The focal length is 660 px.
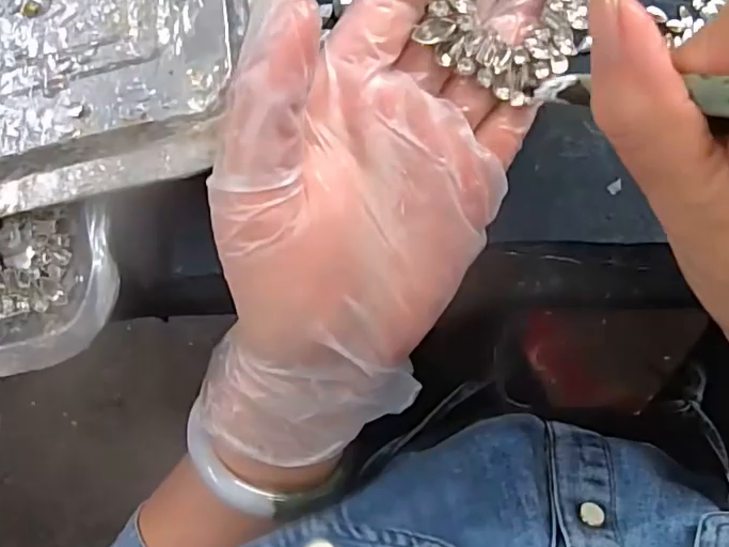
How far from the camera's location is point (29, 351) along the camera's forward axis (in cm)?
21.8

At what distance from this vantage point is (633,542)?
225 millimetres

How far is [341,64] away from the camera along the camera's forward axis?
182mm

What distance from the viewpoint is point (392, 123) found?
7.46 inches

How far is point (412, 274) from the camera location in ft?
0.662

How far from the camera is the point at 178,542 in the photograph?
27.5 centimetres

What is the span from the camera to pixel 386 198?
191mm

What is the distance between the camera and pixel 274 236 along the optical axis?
0.164 m

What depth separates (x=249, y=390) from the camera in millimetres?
206
